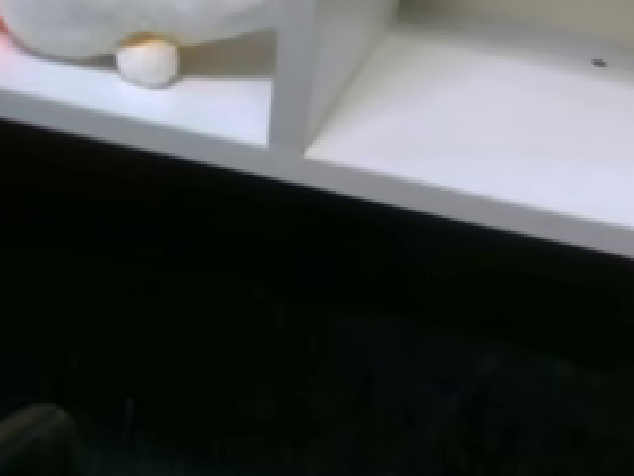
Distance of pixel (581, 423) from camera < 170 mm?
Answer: no
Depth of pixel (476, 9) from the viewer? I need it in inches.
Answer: 18.3 in
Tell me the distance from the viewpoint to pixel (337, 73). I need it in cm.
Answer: 34.6 cm
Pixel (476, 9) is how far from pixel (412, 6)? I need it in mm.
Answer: 35 mm
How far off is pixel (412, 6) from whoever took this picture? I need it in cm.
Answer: 46.7 cm
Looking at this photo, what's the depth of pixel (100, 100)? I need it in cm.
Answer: 33.6 cm
